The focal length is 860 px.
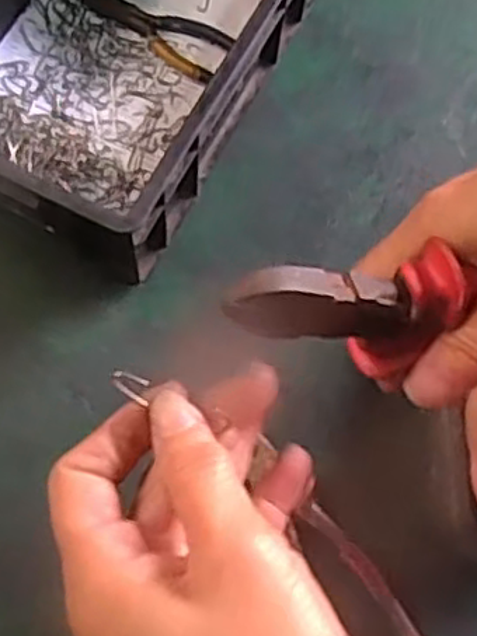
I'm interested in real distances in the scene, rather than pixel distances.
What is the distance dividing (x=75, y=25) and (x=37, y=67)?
54mm

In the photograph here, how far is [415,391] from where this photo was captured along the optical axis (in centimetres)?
28.3

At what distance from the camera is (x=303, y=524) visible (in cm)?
60.0

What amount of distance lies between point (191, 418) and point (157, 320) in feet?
1.293

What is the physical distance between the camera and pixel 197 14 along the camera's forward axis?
2.425 feet

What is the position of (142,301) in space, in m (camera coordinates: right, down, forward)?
(-0.073, -0.013, 0.649)

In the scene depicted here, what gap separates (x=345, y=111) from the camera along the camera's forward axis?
0.727 meters

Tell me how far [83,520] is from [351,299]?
10.1cm

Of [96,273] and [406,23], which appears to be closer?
[96,273]

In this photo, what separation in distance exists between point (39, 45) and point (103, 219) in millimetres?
263

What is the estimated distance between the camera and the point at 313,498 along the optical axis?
603mm

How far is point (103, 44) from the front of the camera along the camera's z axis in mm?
731

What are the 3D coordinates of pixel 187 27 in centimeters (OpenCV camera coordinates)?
(-4.5, -25.6, 73.4)

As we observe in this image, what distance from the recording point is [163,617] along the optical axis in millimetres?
210

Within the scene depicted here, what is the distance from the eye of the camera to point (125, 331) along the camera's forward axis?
64.4 cm

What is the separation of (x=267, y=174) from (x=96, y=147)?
0.470 ft

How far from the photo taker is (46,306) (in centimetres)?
65.9

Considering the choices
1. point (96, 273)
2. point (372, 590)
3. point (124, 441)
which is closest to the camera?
point (124, 441)

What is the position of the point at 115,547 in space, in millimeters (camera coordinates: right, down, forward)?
(-32, 59, 229)

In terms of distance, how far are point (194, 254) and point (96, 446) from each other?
41.8 cm

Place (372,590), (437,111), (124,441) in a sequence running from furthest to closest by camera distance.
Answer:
(437,111)
(372,590)
(124,441)

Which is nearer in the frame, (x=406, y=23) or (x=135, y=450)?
(x=135, y=450)

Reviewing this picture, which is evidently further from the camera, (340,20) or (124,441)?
(340,20)
